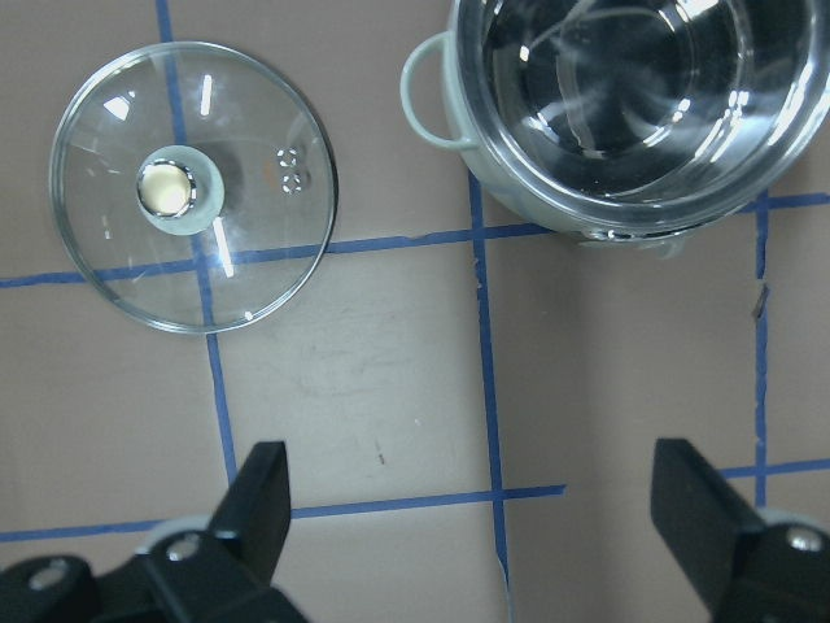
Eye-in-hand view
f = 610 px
For the fingertips to be even with the pot seen at (617, 120), the arm must advance 33.0 cm.
Depth aside, aligning with the pot seen at (617, 120) needs a move of 12.5 cm right and 11.6 cm up.
